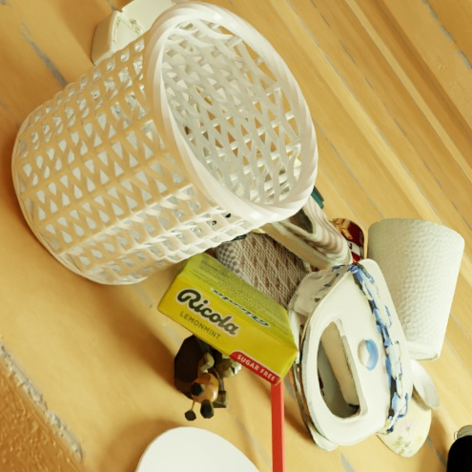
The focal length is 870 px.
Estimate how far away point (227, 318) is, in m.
0.785
